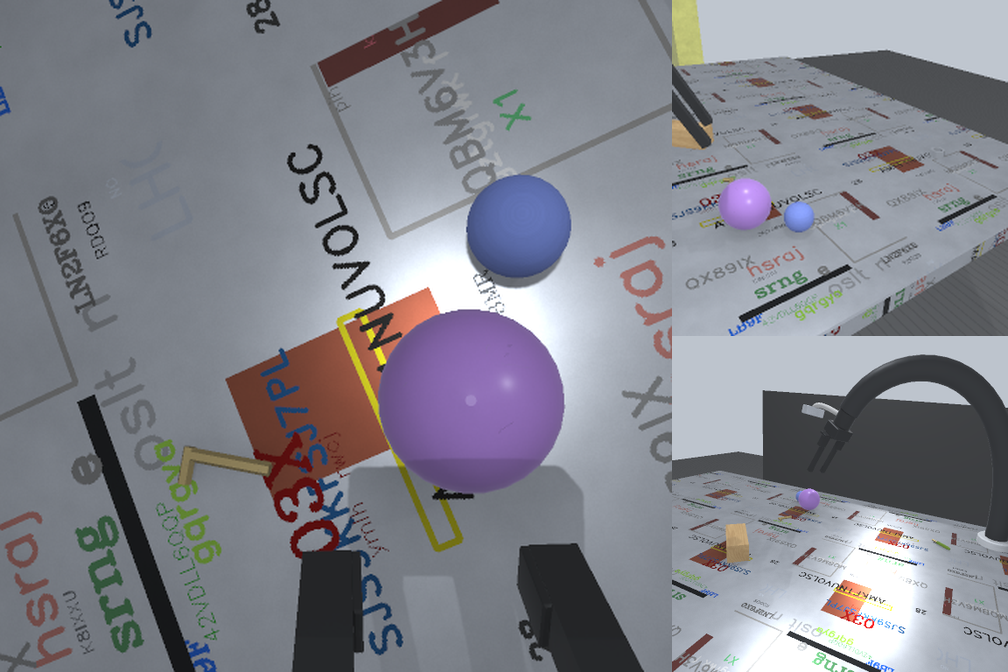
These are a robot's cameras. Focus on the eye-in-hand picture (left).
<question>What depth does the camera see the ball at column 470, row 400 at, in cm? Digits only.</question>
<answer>20.8</answer>
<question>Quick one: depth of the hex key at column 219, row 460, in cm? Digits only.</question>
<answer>28.5</answer>
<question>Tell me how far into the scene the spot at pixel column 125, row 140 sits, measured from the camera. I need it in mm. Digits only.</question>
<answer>313</answer>
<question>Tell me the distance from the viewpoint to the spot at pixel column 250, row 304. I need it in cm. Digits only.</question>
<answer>29.5</answer>
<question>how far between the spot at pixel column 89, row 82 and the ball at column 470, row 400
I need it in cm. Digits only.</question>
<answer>24.2</answer>
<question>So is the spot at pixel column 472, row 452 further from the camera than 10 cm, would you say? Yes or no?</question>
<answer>Yes</answer>
